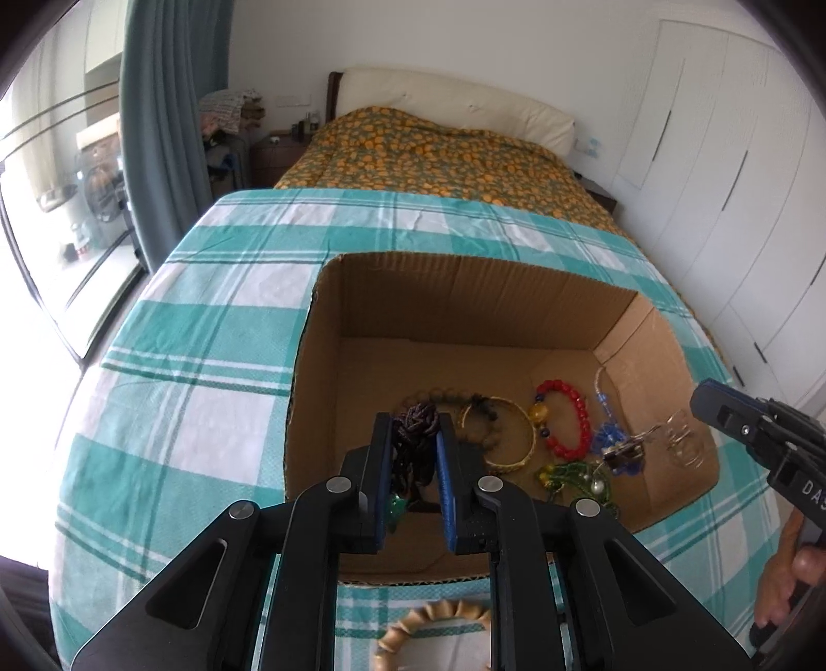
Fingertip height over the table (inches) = 3.8
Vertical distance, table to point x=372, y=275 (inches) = 3.0
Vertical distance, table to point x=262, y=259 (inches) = 0.0
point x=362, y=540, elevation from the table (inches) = 5.4
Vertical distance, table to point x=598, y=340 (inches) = 0.8
